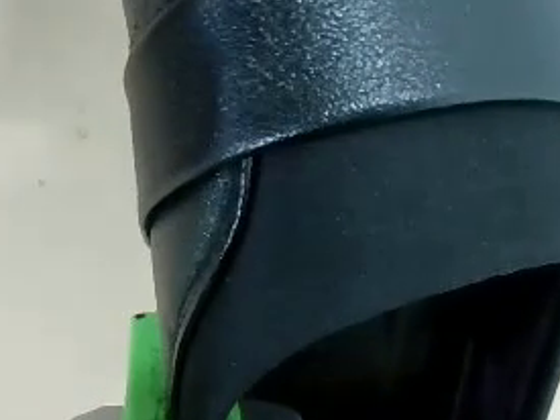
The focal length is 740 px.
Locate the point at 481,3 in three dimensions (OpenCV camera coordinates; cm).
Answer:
(2.5, -2.4, 8.5)

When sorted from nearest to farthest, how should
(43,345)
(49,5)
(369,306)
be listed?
(369,306) < (49,5) < (43,345)

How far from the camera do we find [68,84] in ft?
0.863

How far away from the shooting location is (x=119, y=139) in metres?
0.274

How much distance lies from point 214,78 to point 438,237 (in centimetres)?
3.2

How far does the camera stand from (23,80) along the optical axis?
0.261 m

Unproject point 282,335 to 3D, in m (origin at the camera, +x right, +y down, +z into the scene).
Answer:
(0.000, 0.015, 0.086)

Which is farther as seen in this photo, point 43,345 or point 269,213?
point 43,345

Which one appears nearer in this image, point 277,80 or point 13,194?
point 277,80

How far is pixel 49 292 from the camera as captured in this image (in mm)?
297

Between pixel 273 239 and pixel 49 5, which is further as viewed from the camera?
pixel 49 5

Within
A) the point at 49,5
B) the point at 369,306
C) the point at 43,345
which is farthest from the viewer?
the point at 43,345

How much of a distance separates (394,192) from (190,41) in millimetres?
31

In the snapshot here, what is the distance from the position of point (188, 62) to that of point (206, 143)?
11mm

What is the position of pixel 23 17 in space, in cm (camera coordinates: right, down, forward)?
(-9.2, -7.0, 25.2)

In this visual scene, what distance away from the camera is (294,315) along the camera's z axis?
0.279 ft

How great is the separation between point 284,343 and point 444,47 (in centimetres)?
3.9

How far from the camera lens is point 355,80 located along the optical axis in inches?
3.23

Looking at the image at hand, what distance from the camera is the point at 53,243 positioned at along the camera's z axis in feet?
0.945

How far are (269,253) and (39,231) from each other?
22.1 centimetres

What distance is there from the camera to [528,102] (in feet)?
0.284

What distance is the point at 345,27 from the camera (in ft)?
0.272

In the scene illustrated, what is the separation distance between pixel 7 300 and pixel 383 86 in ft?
0.835
